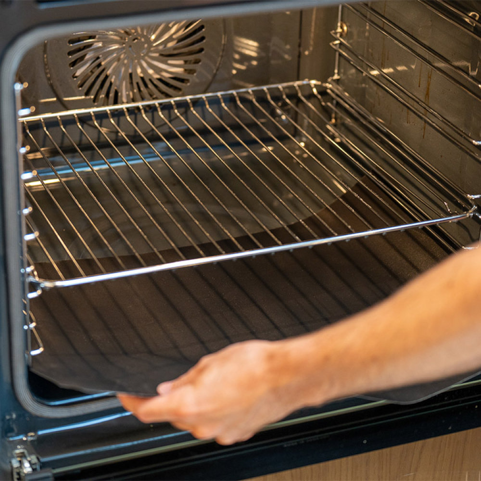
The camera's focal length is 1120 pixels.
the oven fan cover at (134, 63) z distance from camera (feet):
4.5
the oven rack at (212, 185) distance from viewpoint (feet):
4.6
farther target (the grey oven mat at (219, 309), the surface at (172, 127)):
surface at (172, 127)
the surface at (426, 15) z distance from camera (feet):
4.1
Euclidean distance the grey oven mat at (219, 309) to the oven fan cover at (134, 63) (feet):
1.2
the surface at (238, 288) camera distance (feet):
4.0
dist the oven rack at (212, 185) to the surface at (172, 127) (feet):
0.3
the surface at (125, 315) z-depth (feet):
3.8
